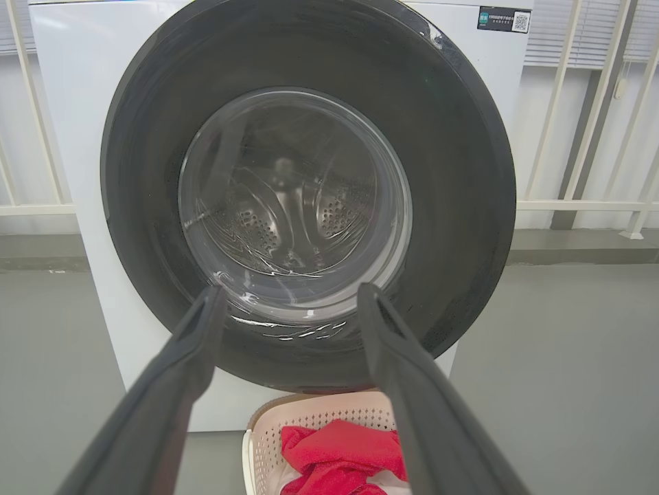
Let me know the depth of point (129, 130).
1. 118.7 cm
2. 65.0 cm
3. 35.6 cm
3
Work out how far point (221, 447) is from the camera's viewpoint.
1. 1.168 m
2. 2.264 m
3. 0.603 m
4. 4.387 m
3
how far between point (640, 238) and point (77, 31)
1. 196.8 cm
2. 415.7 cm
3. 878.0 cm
1
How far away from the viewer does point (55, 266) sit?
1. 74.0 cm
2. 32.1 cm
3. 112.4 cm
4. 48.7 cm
3
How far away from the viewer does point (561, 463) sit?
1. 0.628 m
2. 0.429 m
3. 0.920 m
1
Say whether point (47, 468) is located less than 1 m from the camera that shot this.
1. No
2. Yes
2
